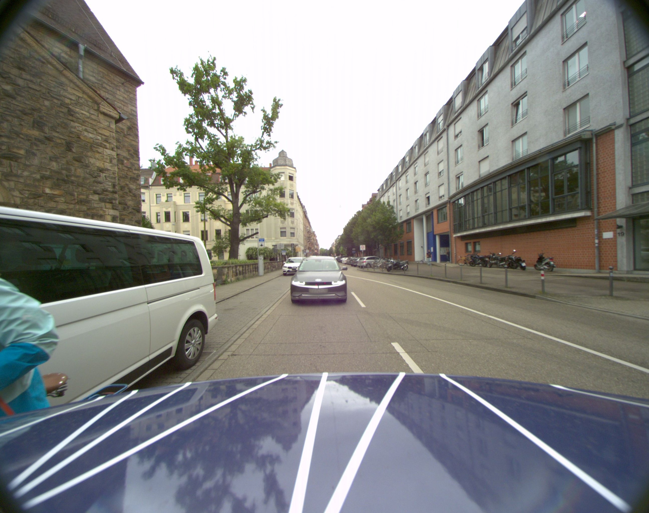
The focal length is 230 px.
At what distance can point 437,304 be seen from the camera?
7.79 m

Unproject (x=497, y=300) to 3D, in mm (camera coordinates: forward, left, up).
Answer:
(8339, -6292, -1535)

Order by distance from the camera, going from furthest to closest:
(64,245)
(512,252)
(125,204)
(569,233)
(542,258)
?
(512,252) > (542,258) > (569,233) > (125,204) > (64,245)

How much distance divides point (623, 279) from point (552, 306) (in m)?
5.36

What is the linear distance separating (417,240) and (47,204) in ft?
122

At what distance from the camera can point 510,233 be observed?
17414mm

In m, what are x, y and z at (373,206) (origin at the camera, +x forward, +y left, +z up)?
(46.25, -9.75, 10.61)

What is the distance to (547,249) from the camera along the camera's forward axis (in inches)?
572

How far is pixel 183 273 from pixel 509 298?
1088cm

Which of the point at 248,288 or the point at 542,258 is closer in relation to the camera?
the point at 248,288

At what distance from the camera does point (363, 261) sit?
99.7 ft

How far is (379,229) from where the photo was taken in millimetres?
43316

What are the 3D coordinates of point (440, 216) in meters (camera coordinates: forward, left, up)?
(28.37, -14.33, 5.35)

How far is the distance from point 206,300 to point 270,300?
17.4ft

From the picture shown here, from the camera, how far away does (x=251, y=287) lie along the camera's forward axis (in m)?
12.7

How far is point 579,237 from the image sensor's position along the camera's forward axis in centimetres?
1270

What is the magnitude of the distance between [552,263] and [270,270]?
2199 cm

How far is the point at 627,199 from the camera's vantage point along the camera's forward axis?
35.2ft

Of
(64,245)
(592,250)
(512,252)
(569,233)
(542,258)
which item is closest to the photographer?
(64,245)

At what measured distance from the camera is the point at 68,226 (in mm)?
7150

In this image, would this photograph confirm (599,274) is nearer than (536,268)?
Yes

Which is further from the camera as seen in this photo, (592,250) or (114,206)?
(592,250)

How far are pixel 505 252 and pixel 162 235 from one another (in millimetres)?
50667
